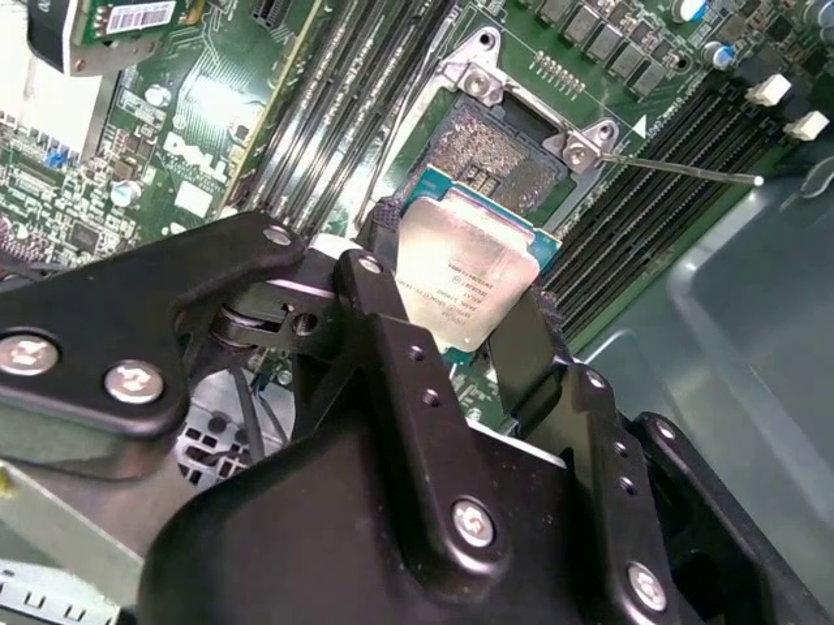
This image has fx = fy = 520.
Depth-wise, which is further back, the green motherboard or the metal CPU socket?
The green motherboard.

